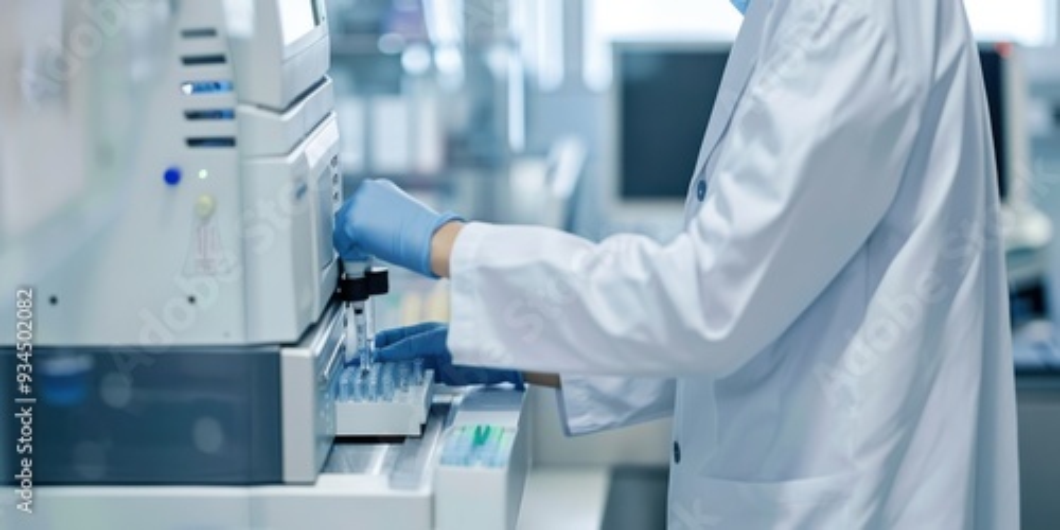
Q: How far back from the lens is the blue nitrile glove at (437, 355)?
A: approx. 2.287 metres
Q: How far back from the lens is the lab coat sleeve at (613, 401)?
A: approx. 2.333 metres
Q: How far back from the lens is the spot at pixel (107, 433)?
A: approx. 2.023 metres
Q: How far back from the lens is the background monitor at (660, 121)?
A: approx. 4.049 metres
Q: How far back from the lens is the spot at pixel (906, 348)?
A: approx. 2.101 metres
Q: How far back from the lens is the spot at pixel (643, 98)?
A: approx. 4.049 metres
